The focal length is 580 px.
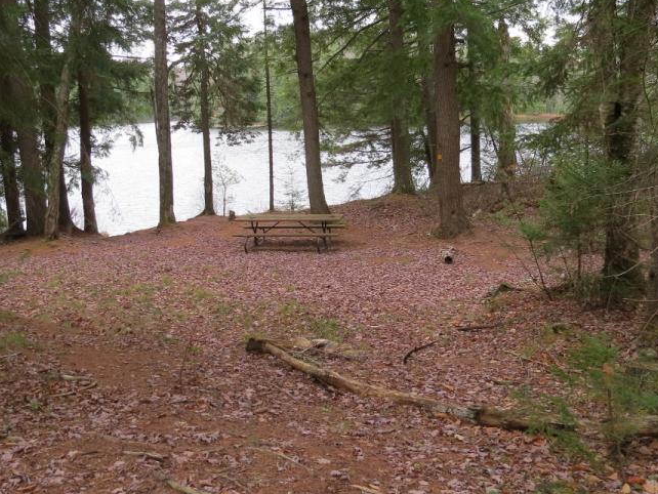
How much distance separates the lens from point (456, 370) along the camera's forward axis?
655 cm

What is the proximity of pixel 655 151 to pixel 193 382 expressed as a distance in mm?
5133

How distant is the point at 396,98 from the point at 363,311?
9.40 meters

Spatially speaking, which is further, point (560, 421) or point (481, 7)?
point (481, 7)

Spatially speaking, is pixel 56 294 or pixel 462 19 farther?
pixel 462 19

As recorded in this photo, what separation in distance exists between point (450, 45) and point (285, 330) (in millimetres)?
7899

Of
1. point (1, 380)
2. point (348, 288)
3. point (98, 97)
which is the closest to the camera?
point (1, 380)

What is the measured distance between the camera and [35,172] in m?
14.4

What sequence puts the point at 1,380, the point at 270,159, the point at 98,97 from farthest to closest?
the point at 270,159 > the point at 98,97 > the point at 1,380

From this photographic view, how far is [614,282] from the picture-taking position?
7395mm

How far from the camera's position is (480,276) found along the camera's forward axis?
10.6m

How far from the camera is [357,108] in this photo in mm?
21418

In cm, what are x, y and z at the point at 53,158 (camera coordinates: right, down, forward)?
(-684, -220, 1407)

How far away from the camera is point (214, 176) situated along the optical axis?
31706 mm

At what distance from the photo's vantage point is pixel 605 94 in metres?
5.96

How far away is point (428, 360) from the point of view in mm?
6888

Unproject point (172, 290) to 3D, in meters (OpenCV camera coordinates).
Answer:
(-2.70, 0.75, 9.95)

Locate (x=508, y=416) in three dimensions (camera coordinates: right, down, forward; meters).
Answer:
(1.50, 1.42, 5.07)

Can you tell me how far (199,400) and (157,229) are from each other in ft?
42.2

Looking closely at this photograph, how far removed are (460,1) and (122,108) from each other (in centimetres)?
1059

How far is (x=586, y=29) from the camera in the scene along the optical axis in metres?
6.43

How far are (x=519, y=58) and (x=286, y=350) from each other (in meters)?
14.2
